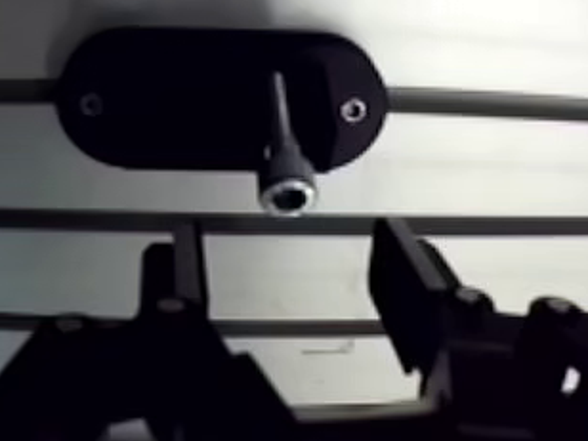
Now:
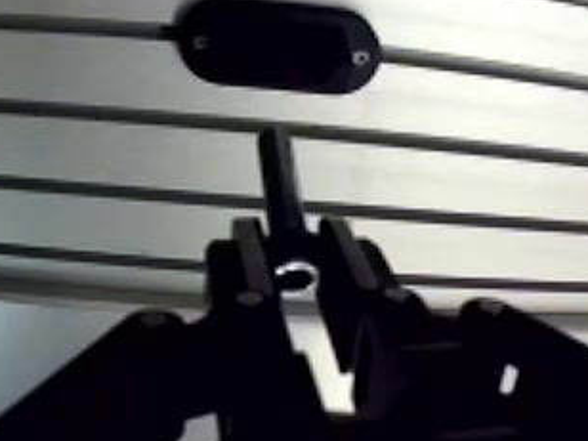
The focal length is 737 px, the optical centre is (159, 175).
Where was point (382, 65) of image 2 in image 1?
[390, 119]
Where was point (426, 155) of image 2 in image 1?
[462, 244]
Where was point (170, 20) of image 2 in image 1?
[44, 71]
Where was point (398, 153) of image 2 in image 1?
hidden
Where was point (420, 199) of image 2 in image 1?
hidden
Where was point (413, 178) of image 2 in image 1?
hidden
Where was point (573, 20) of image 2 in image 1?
out of view
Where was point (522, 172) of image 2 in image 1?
out of view
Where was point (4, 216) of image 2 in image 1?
out of view
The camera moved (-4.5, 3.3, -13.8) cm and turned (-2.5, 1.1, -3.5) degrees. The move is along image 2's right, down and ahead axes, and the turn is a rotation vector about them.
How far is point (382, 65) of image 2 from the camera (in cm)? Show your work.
In image 1: (390, 119)
Lens distortion: too large to triangulate
Depth ≈ 37.7 cm
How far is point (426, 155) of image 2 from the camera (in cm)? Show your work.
In image 1: (462, 244)
Lens distortion: too large to triangulate
Depth ≈ 40.4 cm
